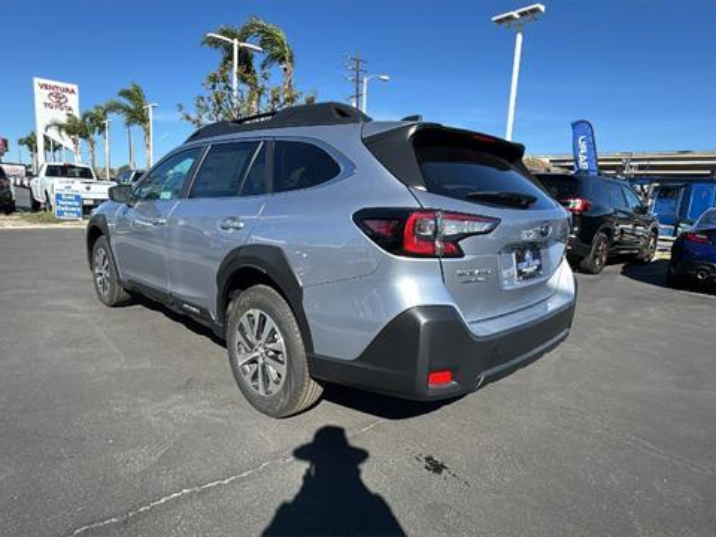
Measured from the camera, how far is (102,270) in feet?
17.3

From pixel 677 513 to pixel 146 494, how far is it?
97.7 inches

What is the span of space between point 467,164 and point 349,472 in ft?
6.01

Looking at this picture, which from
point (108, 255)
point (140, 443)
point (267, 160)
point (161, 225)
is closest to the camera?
point (140, 443)

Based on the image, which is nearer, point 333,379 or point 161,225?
point 333,379

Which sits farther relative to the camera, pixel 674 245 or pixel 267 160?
pixel 674 245

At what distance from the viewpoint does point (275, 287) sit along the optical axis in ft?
9.56

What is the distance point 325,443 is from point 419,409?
2.55 ft

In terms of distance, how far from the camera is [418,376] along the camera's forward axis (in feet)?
7.59

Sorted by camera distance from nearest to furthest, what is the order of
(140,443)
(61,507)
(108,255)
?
(61,507)
(140,443)
(108,255)

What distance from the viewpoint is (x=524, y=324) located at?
2762 millimetres

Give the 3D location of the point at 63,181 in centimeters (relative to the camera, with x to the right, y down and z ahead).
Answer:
(-897, -266, 1455)

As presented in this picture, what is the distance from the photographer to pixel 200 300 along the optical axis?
353cm

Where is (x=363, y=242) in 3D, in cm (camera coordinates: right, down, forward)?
(2, -12, 238)

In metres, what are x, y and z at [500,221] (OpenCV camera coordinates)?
(0.72, -0.24, 2.58)

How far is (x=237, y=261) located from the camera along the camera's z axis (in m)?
3.02

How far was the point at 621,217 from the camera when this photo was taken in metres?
9.08

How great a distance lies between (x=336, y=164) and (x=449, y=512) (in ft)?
5.99

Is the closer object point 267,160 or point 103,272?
point 267,160

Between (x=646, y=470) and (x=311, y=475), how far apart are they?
1.80 meters

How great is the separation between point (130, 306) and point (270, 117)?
9.68ft

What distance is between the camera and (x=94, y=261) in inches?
214

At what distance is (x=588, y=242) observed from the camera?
843cm
